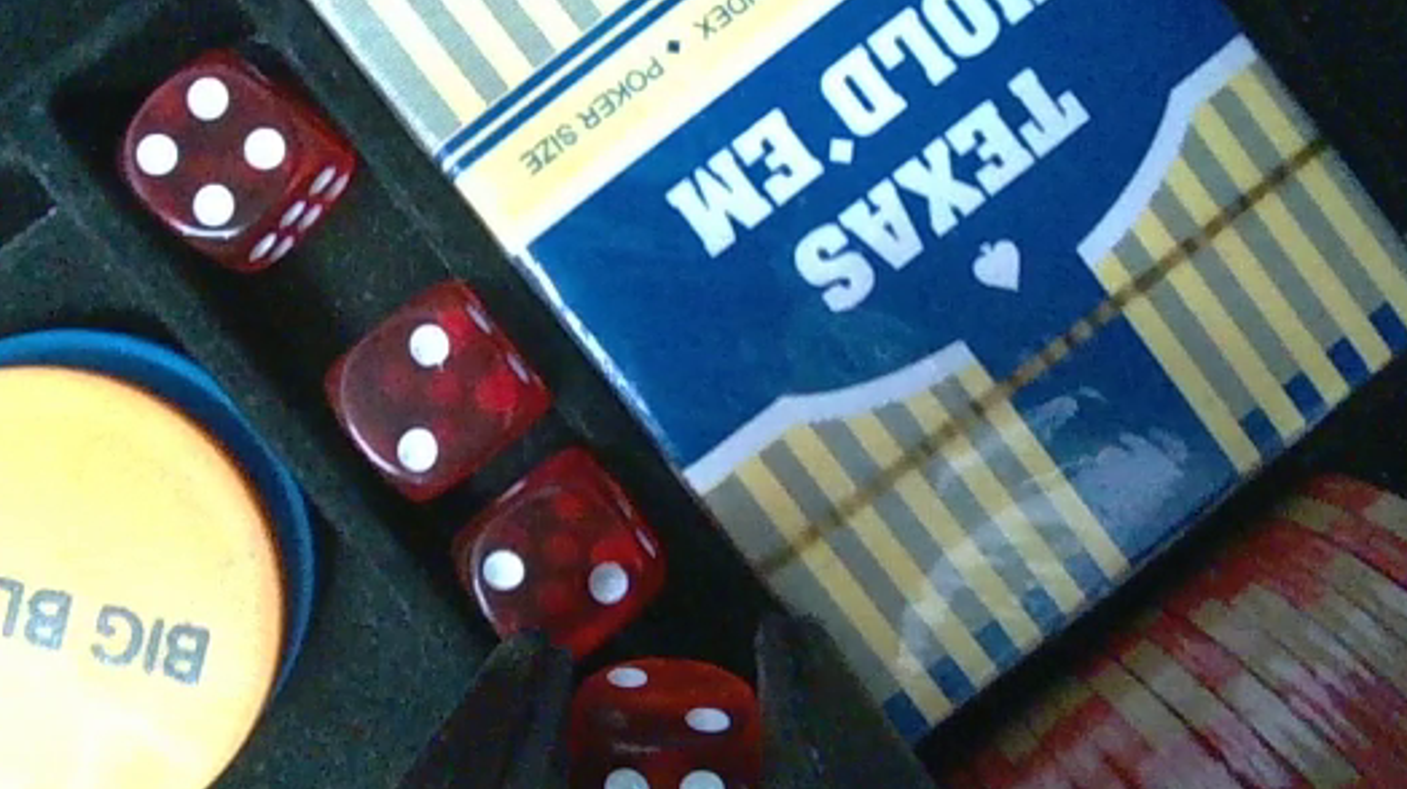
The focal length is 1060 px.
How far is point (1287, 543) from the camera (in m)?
0.092
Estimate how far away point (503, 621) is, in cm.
9.7
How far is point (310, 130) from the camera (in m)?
0.097
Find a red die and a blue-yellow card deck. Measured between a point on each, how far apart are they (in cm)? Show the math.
Red die: pixel (232, 162), depth ≈ 9.5 cm
Blue-yellow card deck: pixel (774, 9), depth ≈ 9.1 cm
Difference in the image plane ≈ 5.0 cm
Depth difference = 9.5 − 9.1 = 0.4 cm
Straight-line distance = √(difference in the image plane² + depth difference²) = √(5.0² + 0.4²) = 5.0 cm
